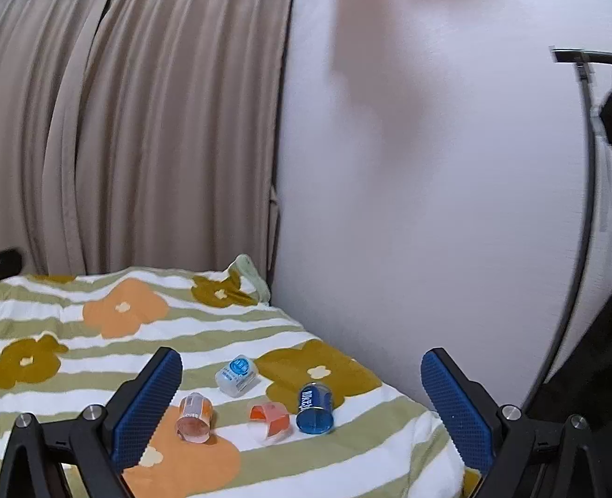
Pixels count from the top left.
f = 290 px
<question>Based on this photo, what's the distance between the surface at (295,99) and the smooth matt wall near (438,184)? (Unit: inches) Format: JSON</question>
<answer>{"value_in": 28.7}</answer>
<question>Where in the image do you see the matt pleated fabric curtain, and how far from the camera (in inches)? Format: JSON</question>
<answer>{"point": [111, 138], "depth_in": 37.0}</answer>
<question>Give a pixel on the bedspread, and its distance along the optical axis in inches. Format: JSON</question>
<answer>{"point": [346, 459], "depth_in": 13.6}</answer>
